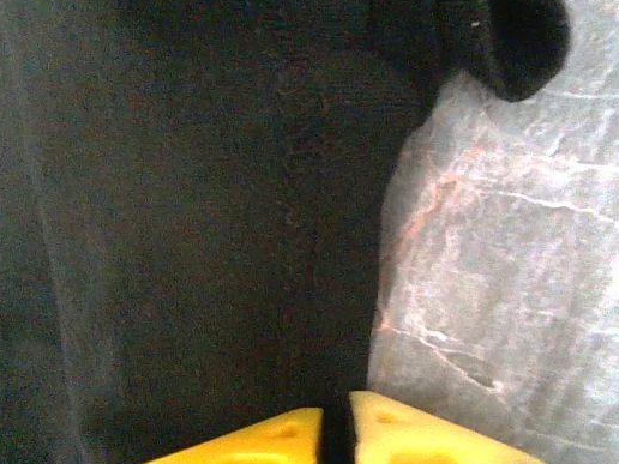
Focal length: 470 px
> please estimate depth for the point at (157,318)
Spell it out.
Ten centimetres.
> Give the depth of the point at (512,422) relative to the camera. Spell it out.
Eight centimetres.
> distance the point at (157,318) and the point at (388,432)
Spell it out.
Five centimetres.
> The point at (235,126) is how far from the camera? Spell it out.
Nine centimetres.
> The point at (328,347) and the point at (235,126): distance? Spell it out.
Five centimetres.
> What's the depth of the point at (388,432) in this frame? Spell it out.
Seven centimetres.
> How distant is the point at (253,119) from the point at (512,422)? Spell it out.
Seven centimetres.
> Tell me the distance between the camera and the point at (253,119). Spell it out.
Nine centimetres.
